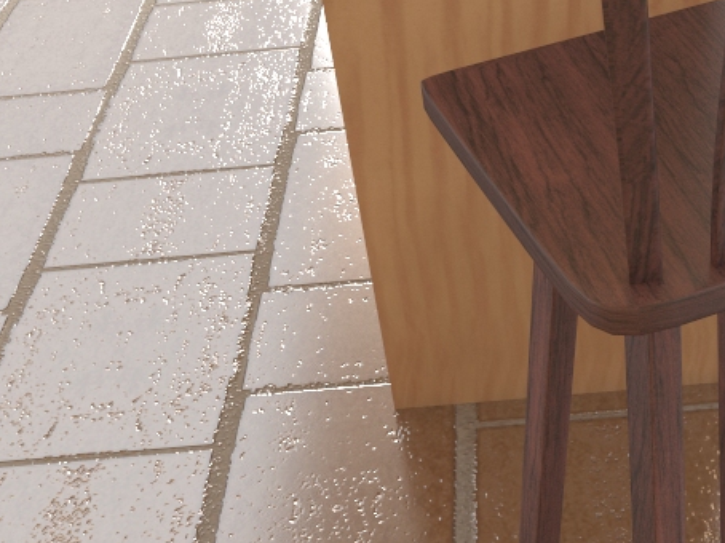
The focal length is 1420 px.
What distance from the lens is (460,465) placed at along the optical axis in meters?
2.15

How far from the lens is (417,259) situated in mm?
2098

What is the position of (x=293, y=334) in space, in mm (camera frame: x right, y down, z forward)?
(-117, 107, 2472)

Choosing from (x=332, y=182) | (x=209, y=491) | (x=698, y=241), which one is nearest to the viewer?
(x=698, y=241)

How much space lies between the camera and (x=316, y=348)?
243cm

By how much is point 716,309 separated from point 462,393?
1206 millimetres

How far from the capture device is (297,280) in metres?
2.60

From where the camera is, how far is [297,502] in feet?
7.05

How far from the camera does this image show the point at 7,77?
342 cm

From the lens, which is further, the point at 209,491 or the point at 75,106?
the point at 75,106

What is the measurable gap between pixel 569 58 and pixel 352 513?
0.96m

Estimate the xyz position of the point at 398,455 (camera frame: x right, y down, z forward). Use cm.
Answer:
(6, 28, 219)

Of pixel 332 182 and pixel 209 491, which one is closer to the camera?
pixel 209 491

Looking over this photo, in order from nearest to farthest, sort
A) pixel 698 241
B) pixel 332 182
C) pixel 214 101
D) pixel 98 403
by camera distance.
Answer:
pixel 698 241 → pixel 98 403 → pixel 332 182 → pixel 214 101

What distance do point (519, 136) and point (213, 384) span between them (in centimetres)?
124

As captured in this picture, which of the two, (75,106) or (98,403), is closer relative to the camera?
(98,403)

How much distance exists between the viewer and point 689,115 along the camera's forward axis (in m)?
1.24

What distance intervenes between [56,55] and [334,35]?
1.76 meters

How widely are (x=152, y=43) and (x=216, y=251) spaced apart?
3.09 ft

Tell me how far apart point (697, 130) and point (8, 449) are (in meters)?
1.47

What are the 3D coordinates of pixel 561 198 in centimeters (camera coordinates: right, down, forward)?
(17, -6, 117)

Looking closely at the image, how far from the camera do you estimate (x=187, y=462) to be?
226cm

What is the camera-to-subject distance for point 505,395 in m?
2.25
